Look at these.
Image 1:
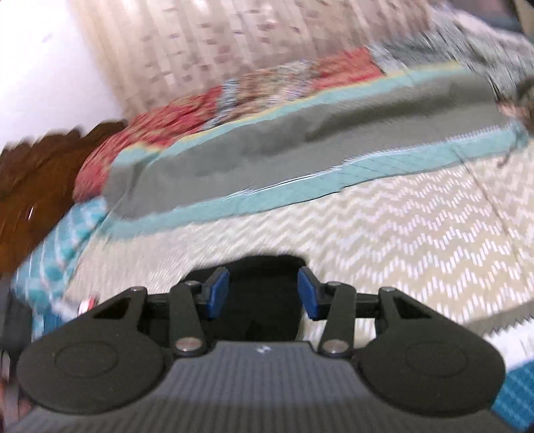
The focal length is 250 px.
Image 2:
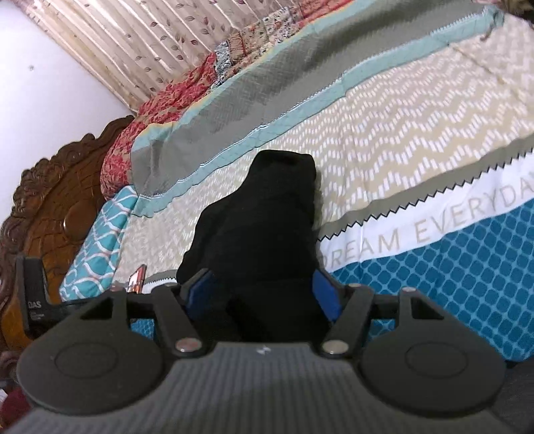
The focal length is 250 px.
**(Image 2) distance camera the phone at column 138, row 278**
About 532 mm

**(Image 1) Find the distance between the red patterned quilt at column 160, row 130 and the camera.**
About 1088 mm

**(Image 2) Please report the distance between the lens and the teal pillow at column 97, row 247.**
About 748 mm

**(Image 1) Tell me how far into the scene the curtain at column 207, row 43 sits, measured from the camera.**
About 1137 mm

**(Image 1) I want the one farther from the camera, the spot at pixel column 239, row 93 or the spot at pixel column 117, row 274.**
The spot at pixel column 239, row 93

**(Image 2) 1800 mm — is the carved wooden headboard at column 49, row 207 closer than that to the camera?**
Yes

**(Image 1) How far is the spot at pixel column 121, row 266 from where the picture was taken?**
About 604 mm

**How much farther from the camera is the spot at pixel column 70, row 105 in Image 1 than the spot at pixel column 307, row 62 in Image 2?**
515 mm

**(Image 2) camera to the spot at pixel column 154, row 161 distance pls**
About 890 mm

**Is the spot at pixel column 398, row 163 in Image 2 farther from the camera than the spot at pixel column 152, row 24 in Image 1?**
No

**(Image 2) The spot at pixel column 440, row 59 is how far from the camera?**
About 268 mm

